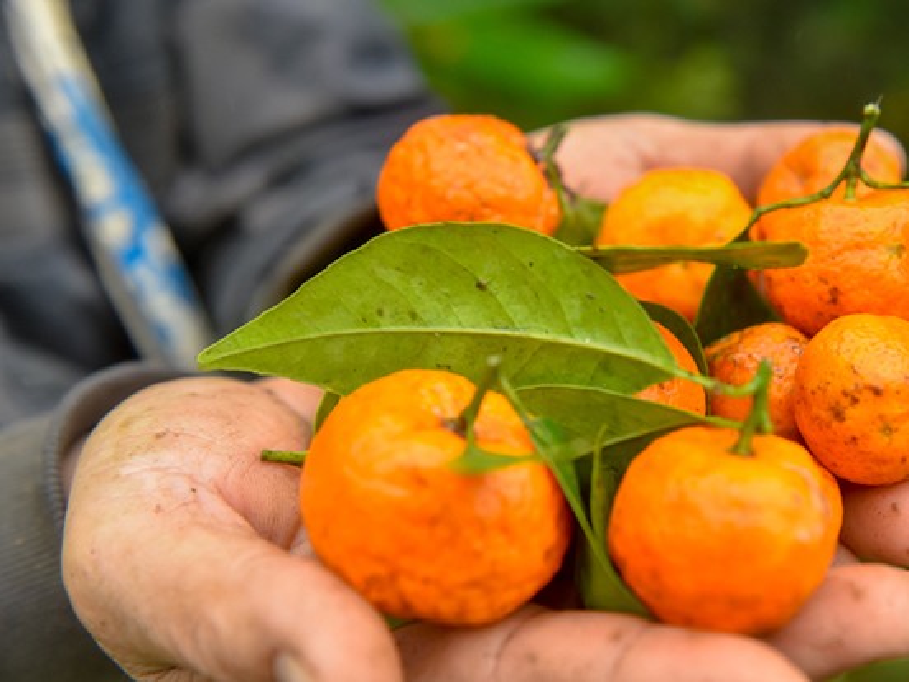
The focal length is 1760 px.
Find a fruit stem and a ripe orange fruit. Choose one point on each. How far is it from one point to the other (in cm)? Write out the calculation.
Fruit stem: pixel (842, 175), depth ≈ 32.9 cm
Ripe orange fruit: pixel (432, 504), depth ≈ 27.2 cm
Offset in the image plane ≈ 9.0 cm
Depth offset = 32.9 − 27.2 = 5.7 cm
Distance = √(offset in the image plane² + depth offset²) = √(9.0² + 5.7²) = 10.7 cm
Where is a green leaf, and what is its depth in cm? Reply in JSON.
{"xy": [453, 315], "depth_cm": 30.7}
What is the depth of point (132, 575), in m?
0.287
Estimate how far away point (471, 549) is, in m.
0.273
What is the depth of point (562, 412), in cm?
29.7
